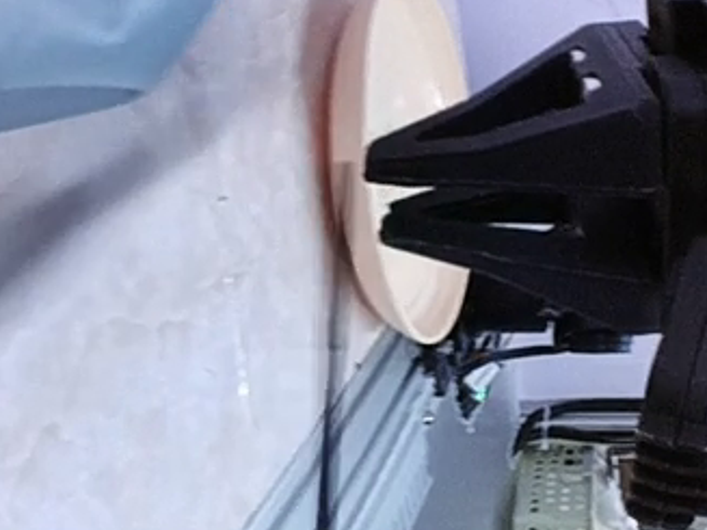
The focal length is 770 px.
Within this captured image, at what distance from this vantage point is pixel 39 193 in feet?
0.579

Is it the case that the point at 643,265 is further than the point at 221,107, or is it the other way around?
the point at 221,107

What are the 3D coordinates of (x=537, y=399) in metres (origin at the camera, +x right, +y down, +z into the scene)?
(0.202, 0.147, 0.816)

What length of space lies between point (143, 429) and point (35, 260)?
6.5 cm

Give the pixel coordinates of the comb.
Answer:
[323, 468]

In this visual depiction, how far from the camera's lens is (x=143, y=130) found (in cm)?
21.7

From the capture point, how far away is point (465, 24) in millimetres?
696

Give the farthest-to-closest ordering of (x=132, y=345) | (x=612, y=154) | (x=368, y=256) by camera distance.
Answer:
(x=368, y=256)
(x=132, y=345)
(x=612, y=154)

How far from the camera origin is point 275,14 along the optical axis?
301mm

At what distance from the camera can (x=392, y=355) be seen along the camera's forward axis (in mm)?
425

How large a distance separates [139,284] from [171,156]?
4.3cm

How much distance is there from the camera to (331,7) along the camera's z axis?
1.164ft

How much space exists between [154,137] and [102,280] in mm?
50

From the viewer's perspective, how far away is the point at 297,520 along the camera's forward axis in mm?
306

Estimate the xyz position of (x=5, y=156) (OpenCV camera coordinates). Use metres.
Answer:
(-0.082, -0.025, 0.166)

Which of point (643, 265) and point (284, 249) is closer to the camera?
point (643, 265)

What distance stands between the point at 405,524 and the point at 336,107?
0.249 metres

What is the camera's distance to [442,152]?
18.3 centimetres
